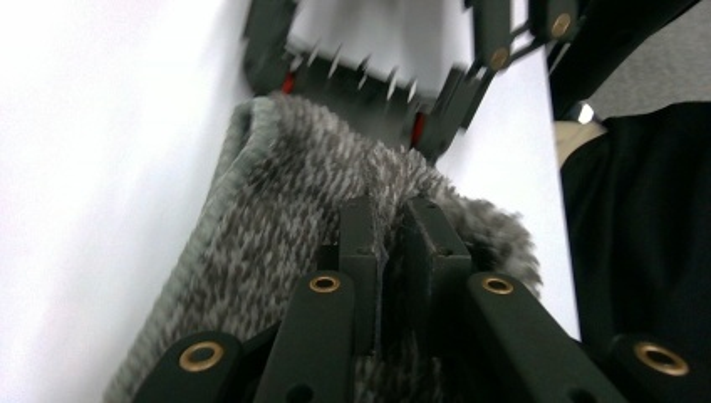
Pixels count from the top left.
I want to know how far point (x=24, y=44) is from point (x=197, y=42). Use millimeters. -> 67
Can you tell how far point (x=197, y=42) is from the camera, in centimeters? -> 16.4
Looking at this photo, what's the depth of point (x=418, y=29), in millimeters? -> 188
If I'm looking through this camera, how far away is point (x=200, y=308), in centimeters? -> 9.3
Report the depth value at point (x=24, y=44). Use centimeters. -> 14.9
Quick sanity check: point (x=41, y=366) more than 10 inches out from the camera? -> No
